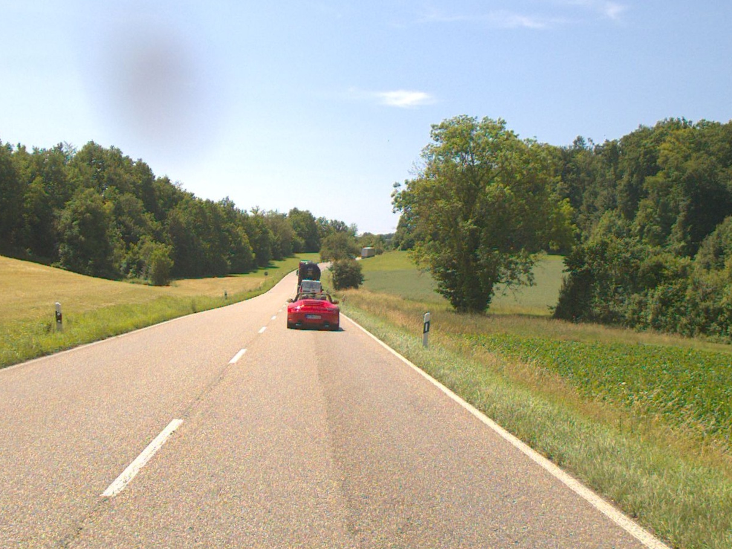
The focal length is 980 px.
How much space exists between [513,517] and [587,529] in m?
0.50

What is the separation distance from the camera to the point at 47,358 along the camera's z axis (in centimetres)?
1869

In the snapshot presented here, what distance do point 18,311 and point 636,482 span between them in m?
26.3

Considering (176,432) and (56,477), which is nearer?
(56,477)

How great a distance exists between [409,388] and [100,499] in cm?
848

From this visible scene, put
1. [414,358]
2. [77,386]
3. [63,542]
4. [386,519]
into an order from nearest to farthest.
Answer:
[63,542] < [386,519] < [77,386] < [414,358]

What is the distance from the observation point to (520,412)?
37.2 ft

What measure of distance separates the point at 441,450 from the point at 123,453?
296 centimetres

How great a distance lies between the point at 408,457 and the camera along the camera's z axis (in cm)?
891

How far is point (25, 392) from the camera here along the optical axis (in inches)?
520

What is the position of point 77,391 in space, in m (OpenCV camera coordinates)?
(-3.99, 1.54, 13.34)

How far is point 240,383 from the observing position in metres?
15.2

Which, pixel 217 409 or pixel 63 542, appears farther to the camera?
pixel 217 409

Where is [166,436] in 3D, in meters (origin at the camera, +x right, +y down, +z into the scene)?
(-2.01, 1.56, 9.78)

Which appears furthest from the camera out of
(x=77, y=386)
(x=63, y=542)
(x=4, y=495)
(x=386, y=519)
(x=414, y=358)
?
(x=414, y=358)

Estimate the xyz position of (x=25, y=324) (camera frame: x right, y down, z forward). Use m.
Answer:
(-9.34, 1.31, 26.41)

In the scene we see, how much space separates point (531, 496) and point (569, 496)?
0.30 meters

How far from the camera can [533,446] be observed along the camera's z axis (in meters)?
9.70

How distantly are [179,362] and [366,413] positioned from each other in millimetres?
7826

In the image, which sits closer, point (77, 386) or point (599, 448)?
point (599, 448)

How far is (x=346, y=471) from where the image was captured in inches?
322

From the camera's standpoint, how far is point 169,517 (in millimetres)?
6408

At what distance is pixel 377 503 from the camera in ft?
22.8
